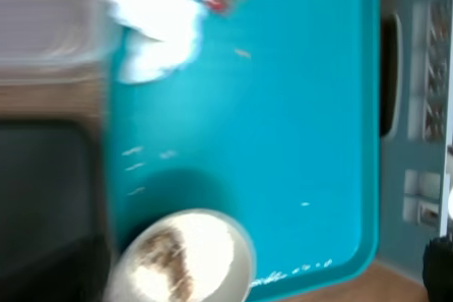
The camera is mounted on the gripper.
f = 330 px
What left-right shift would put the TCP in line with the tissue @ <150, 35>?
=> 102 mm left
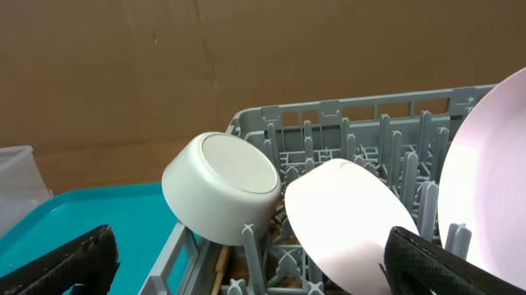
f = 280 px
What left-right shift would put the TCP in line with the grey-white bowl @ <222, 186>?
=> 23 mm left
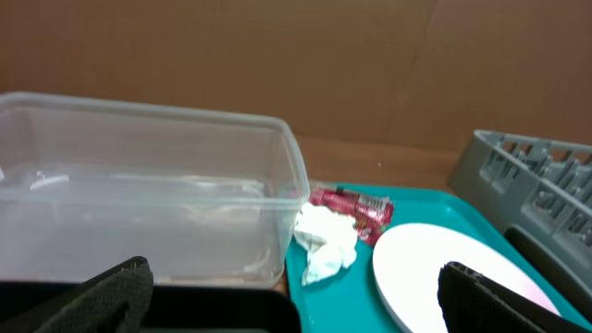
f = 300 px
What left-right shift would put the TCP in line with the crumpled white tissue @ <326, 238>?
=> 31 mm right
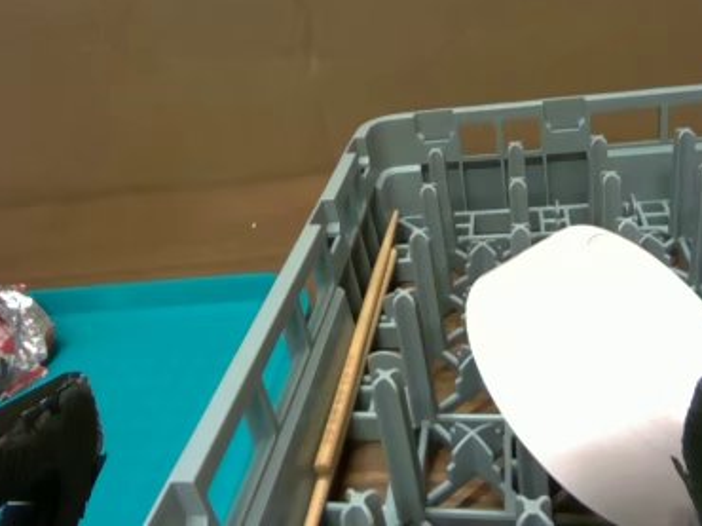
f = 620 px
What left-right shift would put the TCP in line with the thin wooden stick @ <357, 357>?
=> 18 mm left
